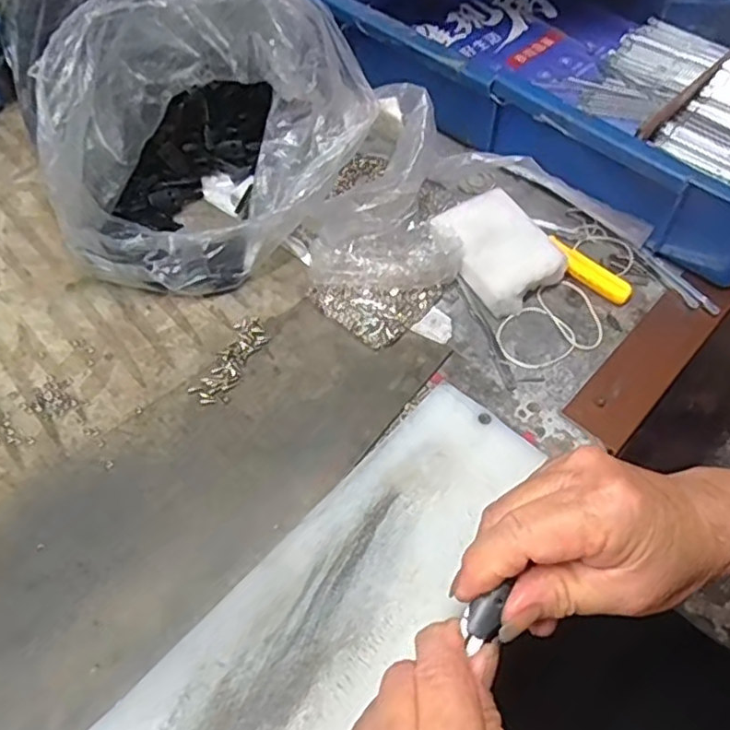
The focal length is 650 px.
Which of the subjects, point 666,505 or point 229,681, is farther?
point 229,681

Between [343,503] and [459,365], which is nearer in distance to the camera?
[343,503]

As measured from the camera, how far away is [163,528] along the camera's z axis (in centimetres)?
33.9

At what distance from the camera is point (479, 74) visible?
0.445 m

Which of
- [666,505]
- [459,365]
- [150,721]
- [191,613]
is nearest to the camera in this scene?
[666,505]

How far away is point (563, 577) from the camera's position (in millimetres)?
243

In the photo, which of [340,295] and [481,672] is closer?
[481,672]

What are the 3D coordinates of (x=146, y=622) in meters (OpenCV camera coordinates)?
(-0.104, 0.123, 0.313)

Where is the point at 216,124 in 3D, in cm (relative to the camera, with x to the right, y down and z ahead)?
(-10.7, -17.4, 47.7)

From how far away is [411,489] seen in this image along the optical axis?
0.343m

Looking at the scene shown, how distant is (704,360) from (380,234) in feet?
3.038

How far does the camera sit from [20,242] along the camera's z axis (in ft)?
1.478

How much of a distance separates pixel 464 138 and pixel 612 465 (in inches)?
13.48

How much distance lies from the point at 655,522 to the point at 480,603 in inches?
2.85

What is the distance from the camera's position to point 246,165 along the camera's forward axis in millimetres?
484

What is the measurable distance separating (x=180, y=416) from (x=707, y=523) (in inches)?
10.83

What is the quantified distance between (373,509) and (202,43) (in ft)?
1.097

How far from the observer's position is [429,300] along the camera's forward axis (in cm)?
42.4

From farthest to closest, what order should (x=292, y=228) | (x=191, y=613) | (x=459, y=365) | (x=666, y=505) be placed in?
(x=292, y=228)
(x=459, y=365)
(x=191, y=613)
(x=666, y=505)

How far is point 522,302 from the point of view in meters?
0.424

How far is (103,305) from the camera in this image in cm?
42.2

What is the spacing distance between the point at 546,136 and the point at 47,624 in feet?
1.363

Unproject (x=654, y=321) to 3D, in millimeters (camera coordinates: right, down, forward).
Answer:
(190, -29, 414)
